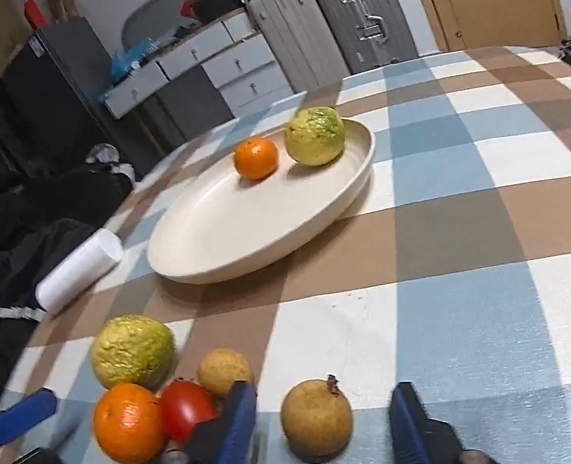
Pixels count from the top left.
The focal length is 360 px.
Looking through the camera, the spot at pixel (x=332, y=336) is about 16 cm away.
The spot at pixel (x=190, y=92) is at a depth of 231 cm.
In the real scene, the spot at pixel (x=156, y=147) and the spot at pixel (x=271, y=292) are separated by 244 cm, point to point.
The depth of the spot at pixel (x=156, y=147) minus the depth of the spot at pixel (x=282, y=435) comes out to 224 cm.
Of the spot at pixel (x=156, y=218) and the spot at pixel (x=271, y=292), the one in front from the camera's view is the spot at pixel (x=271, y=292).
Along the camera's viewing axis, the spot at pixel (x=156, y=219) is 42 cm out.
